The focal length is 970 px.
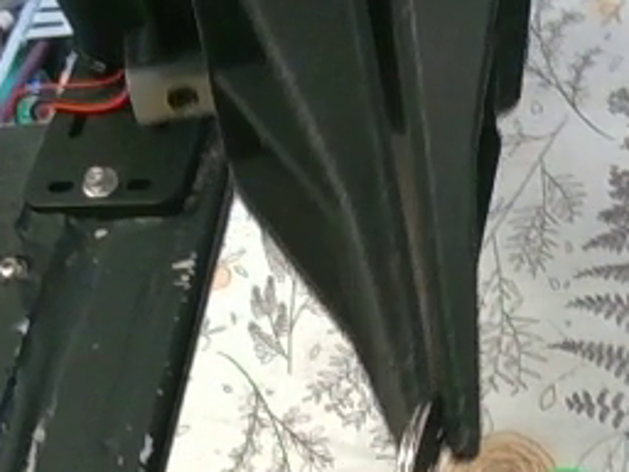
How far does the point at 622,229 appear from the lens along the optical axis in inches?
13.55

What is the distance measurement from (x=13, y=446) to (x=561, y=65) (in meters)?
0.26

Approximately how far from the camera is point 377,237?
139mm

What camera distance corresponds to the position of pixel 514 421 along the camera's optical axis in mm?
307

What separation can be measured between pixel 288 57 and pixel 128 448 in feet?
0.74

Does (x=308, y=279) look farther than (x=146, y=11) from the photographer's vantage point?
No

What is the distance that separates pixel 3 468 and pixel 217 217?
12.6cm

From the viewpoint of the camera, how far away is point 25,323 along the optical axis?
0.38 metres

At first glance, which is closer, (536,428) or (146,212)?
(536,428)

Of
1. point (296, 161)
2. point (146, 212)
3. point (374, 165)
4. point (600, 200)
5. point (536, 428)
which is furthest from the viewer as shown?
point (146, 212)

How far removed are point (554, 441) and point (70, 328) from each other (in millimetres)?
187

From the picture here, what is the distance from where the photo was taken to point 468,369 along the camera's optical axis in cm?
14.0

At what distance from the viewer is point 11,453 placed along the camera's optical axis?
0.34m

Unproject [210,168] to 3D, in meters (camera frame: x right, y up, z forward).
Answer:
(-0.042, 0.027, 0.408)

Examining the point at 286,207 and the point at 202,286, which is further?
the point at 202,286

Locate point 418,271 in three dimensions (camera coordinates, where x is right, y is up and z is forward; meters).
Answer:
(0.015, -0.005, 0.141)

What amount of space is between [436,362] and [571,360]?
19.0 cm

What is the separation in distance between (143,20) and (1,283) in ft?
0.40

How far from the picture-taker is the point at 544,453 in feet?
0.97

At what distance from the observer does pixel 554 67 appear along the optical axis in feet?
1.32

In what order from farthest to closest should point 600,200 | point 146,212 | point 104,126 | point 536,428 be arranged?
1. point 104,126
2. point 146,212
3. point 600,200
4. point 536,428

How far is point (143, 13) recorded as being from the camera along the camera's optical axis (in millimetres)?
411

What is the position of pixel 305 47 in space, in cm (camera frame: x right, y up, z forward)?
(-0.1, 2.6, 13.9)
